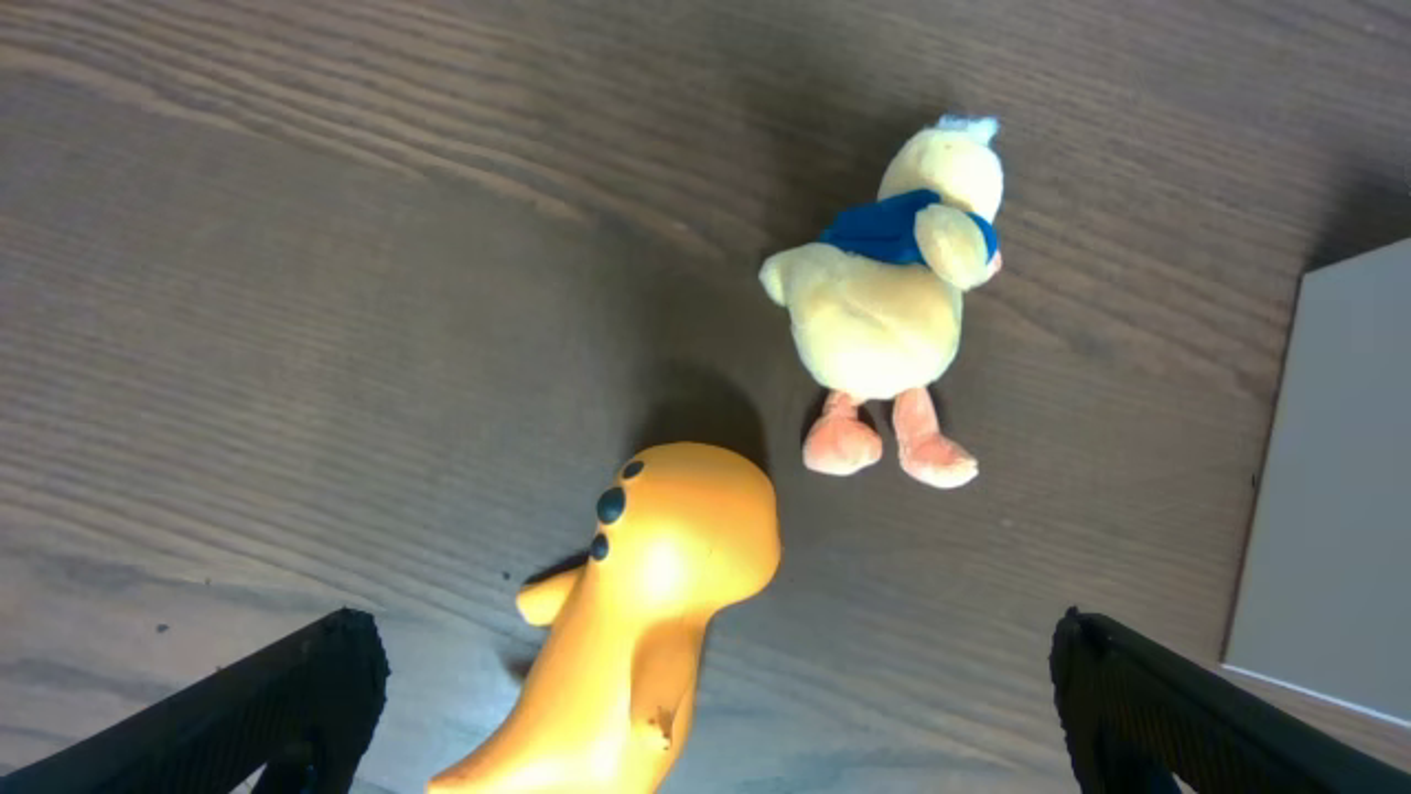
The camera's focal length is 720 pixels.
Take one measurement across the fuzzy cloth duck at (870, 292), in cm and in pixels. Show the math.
True size ~ 8.0 cm
Edge pixels: (762, 281), (959, 302)
Size in pixels = sqrt((959 - 762)**2 + (302 - 281)**2) = 198 px
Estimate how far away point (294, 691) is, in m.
0.08
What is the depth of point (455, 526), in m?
0.30
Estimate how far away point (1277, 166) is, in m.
0.34
